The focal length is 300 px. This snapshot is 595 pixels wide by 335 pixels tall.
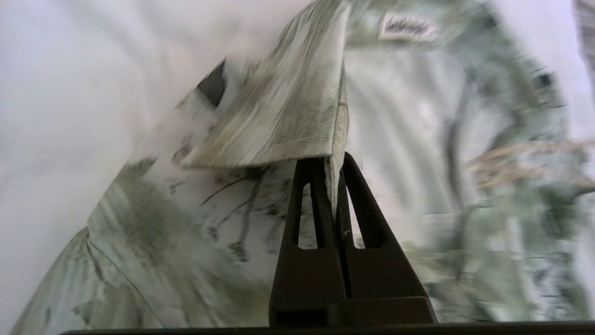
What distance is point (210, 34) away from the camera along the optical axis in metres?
0.150

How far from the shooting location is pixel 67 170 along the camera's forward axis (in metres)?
0.144

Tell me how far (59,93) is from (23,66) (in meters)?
0.019

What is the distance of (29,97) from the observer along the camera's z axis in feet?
0.442

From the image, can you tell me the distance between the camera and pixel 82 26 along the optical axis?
0.412 feet

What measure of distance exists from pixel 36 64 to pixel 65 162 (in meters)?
0.044

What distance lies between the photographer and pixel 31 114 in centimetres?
13.6

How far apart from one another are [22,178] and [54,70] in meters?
0.052

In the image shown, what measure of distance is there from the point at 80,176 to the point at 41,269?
0.044 meters

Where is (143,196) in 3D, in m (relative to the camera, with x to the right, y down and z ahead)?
(-0.073, 0.011, 0.144)

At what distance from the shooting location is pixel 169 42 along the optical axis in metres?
0.140

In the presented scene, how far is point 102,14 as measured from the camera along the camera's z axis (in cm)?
12.8

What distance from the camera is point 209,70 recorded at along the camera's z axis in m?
0.149

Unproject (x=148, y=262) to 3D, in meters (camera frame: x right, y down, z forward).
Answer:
(-0.070, 0.042, 0.142)

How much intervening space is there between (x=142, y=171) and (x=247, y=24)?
0.093 meters

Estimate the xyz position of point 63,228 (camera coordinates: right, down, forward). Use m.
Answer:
(-0.102, 0.024, 0.132)

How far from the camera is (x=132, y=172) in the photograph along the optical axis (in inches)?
5.76

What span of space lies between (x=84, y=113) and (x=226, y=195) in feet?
0.254
